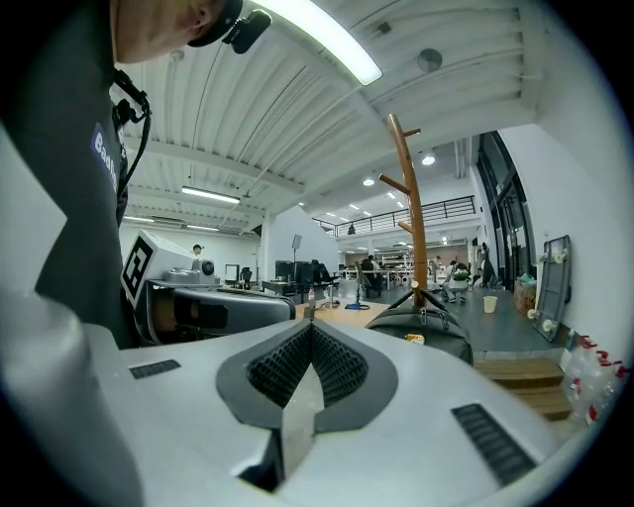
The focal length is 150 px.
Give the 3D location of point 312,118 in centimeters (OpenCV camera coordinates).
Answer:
(-5.3, -144.3, 131.9)

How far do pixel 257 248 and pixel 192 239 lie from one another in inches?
85.44

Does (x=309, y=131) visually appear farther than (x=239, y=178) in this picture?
No

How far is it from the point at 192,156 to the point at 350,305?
2.781 meters

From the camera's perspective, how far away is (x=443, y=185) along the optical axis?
390.1 cm

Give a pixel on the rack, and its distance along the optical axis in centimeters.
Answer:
[416, 218], 33.7 centimeters

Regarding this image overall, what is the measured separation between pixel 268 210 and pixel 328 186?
2.005 meters

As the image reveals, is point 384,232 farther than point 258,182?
Yes

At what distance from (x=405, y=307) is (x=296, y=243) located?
148.68 inches

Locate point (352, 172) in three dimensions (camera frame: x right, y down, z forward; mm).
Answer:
(530, -1187, 2104)

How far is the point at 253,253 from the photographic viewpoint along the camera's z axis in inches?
201.19

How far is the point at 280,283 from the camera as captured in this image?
2.902 m

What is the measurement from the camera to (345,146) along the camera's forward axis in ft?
5.864

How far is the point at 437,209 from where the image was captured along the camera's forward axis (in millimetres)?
4170

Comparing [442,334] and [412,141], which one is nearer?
[442,334]

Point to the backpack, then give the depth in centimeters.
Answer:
(433, 328), 22.9 centimeters

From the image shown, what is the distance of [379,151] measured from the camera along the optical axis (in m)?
1.670

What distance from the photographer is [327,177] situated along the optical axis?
92.98 inches

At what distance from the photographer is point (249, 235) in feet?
16.515
